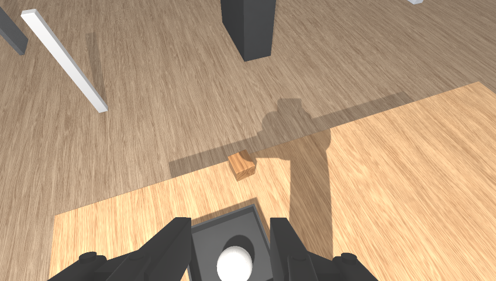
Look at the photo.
In the tool frame, the up-or-down offset from the tool line to the ball seen at (234,264) is 13.6 centimeters down.
In the plane perpendicular to the gripper's axis, the tool must move to align with the point at (403,275) by 26.9 centimeters right and 17.8 centimeters down.
Relative to the gripper, the tray seen at (227,235) is on the left.
